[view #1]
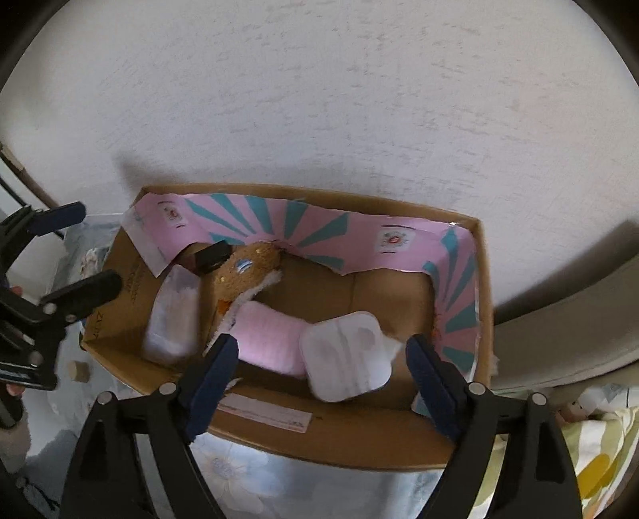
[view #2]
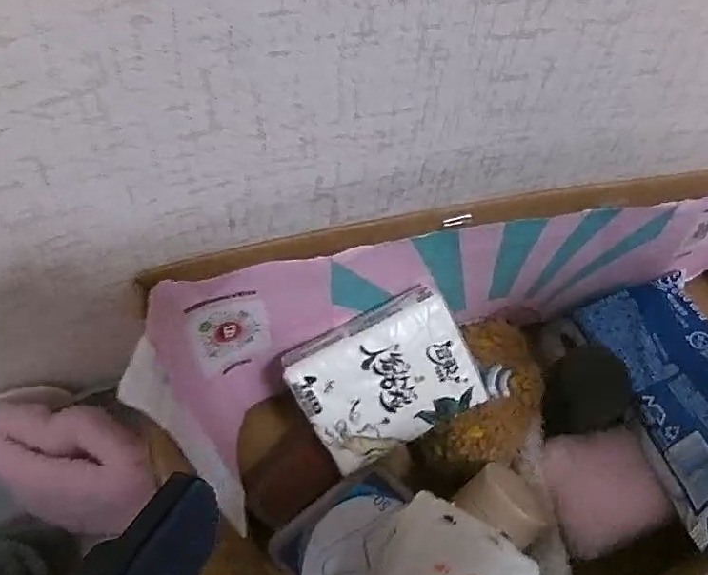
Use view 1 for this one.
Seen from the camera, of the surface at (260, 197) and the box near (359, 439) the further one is the surface at (260, 197).
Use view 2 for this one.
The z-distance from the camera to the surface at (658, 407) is 21.1 centimetres.
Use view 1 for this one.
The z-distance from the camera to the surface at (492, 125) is 9.9 centimetres.
